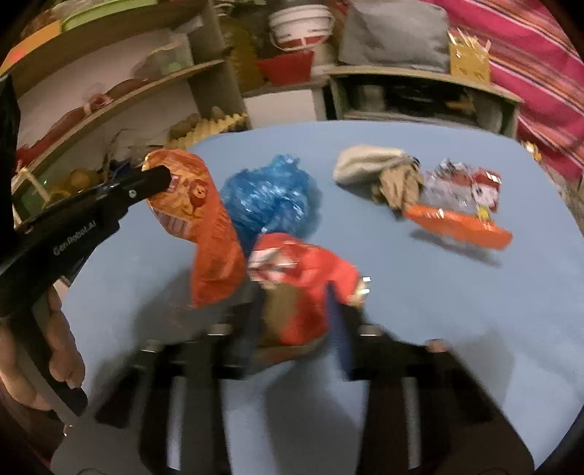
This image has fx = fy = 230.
From this vantage point, how far off is the crumpled blue plastic bag near x=270, y=197?
Roughly 0.186 meters.
From this vantage point, how far off is the red wrapper near x=298, y=278?
Roughly 0.132 meters.
From this vantage point, how far off is pixel x=348, y=113?
Roughly 0.825 meters.
From this vantage point, how far off is pixel x=461, y=324?
Roughly 0.109 meters.
From this vantage point, how far off is pixel x=125, y=189?
Roughly 0.108 meters.
From this vantage point, how far off is pixel x=288, y=120?
Roughly 0.806 meters.
Please tell me the depth of pixel x=397, y=58 as seen from the camera.
Roughly 0.600 meters.
Distance, the crumpled blue plastic bag near x=270, y=197 to pixel x=149, y=68?
Roughly 0.755 meters.
